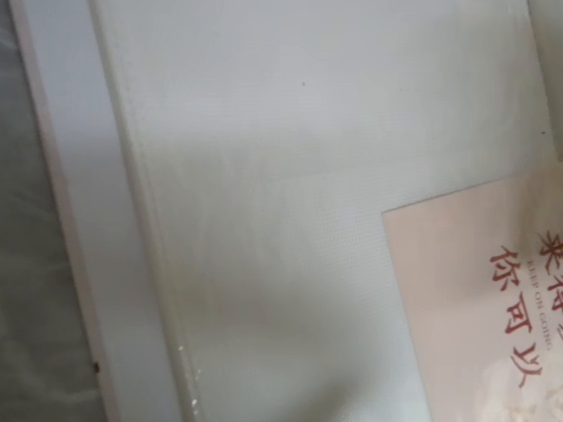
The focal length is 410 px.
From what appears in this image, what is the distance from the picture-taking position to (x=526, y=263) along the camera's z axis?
0.145 metres

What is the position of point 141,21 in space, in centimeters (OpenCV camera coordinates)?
(-3.3, -4.2, 11.1)

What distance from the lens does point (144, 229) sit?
10.3 centimetres

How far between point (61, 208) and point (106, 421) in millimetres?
46

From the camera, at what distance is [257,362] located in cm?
10.5

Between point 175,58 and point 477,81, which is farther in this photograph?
point 477,81

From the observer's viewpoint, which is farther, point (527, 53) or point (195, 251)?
point (527, 53)

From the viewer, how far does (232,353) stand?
0.339ft

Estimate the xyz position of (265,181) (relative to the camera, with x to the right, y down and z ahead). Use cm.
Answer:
(-0.4, -0.7, 11.2)

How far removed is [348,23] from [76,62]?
77mm

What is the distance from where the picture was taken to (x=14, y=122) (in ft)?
0.328

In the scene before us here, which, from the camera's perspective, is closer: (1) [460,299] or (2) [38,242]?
(2) [38,242]

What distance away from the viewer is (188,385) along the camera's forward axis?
0.099m

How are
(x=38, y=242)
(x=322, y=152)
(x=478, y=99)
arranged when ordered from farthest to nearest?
(x=478, y=99) > (x=322, y=152) > (x=38, y=242)

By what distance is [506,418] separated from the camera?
13.3 centimetres

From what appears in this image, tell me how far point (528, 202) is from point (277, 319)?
4.38 inches

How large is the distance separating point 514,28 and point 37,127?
0.173 m

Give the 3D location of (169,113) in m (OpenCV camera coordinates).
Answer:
(-0.026, -0.022, 0.108)

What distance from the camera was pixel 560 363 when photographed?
0.479ft

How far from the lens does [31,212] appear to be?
98 millimetres

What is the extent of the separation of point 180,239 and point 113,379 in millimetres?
33

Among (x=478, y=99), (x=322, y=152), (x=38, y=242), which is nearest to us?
(x=38, y=242)

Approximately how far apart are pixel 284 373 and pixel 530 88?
0.148m
